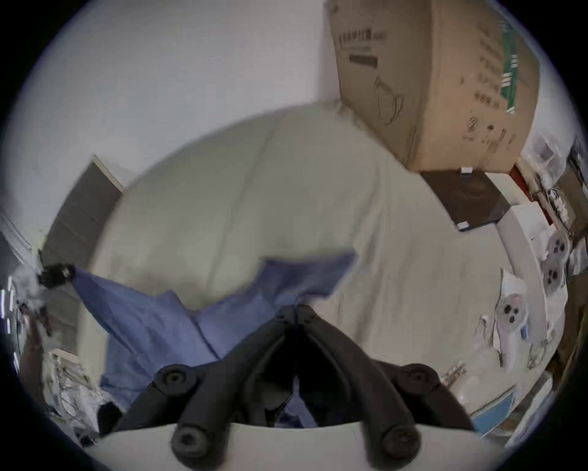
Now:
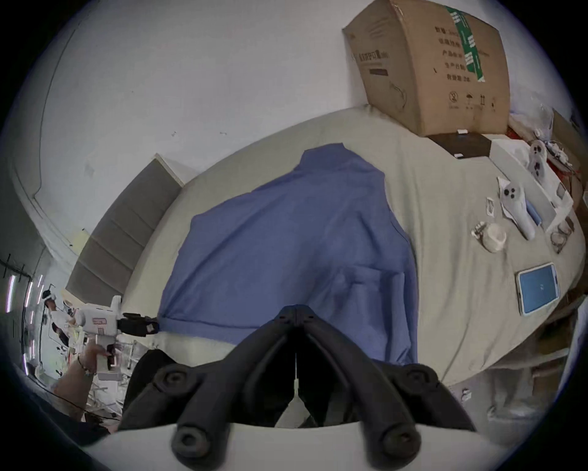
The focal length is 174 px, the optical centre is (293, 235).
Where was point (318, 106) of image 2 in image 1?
[274, 98]
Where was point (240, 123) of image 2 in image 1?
[179, 118]
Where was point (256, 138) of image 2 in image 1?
[197, 136]
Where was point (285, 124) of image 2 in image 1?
[231, 120]
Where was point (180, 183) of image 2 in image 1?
[120, 187]
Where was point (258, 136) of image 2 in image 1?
[200, 134]
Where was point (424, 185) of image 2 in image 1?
[403, 295]
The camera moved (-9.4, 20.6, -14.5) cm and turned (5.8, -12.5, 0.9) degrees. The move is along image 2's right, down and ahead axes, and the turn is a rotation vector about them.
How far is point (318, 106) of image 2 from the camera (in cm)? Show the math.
Match in image 1: (274, 98)
Lens distortion: too large to triangulate
Depth ≈ 84.3 cm
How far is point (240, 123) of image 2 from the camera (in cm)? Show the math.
Match in image 1: (179, 118)
Lens distortion: too large to triangulate
Depth ≈ 92.4 cm
